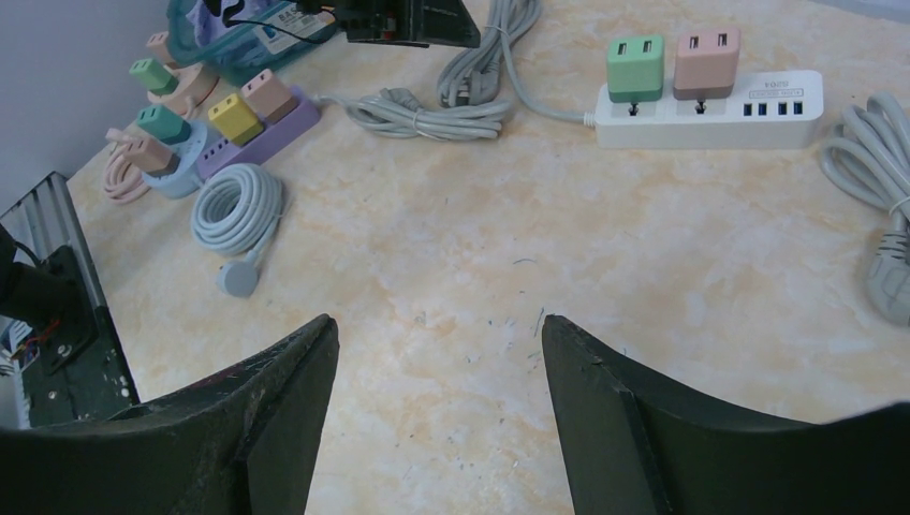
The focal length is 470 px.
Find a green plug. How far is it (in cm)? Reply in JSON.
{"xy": [636, 53], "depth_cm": 34.6}
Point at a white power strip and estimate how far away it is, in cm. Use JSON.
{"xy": [768, 113], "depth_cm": 33.8}
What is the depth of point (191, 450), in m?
0.063
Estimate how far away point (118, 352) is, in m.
0.513
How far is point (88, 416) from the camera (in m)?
0.479
